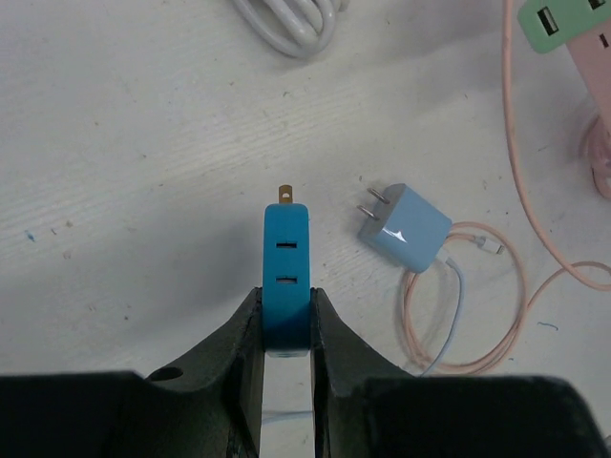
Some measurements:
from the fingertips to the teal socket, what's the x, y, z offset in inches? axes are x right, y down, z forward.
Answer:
(0.0, -0.5, -0.8)
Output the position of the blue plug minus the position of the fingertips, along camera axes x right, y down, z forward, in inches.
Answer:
(2.6, -1.0, 3.1)
